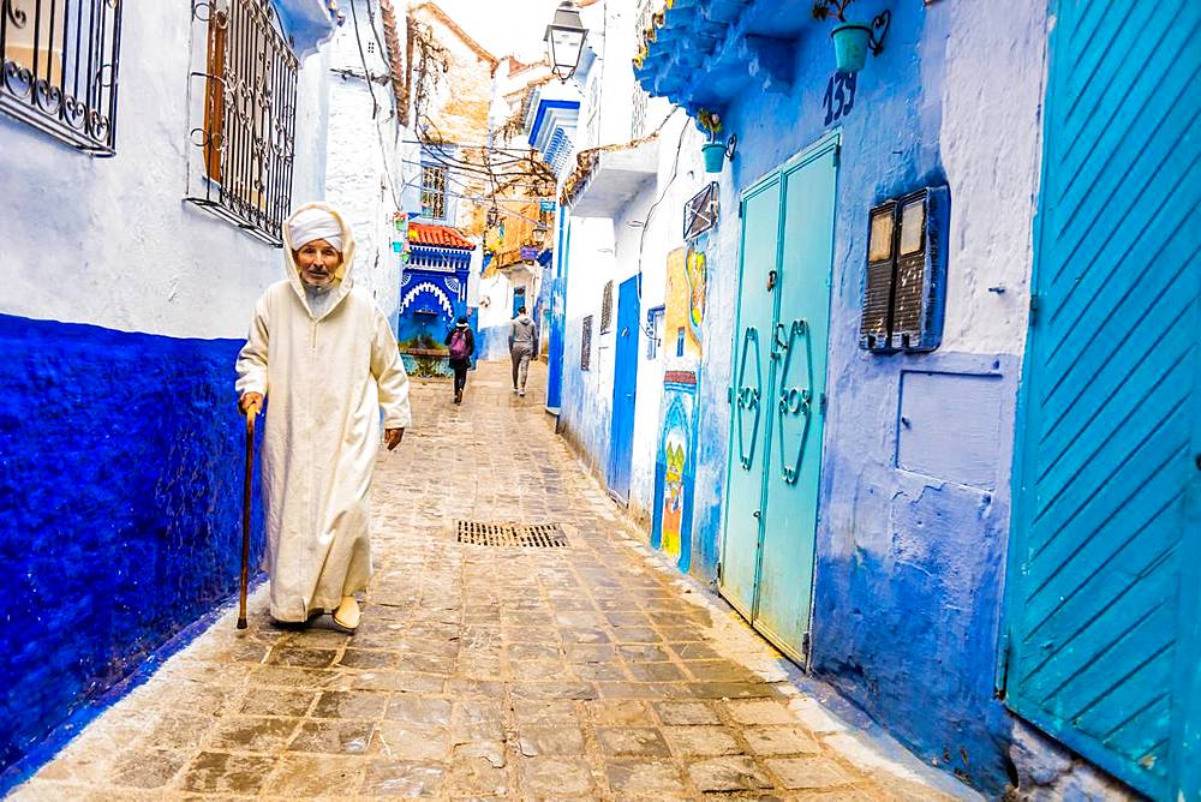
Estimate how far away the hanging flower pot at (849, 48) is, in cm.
384.4
